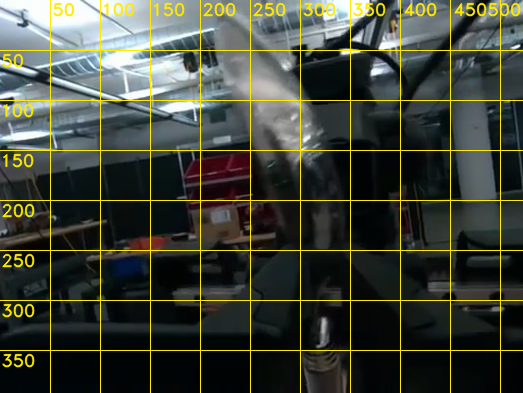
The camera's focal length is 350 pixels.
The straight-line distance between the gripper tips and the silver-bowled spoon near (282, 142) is 0.039 m.
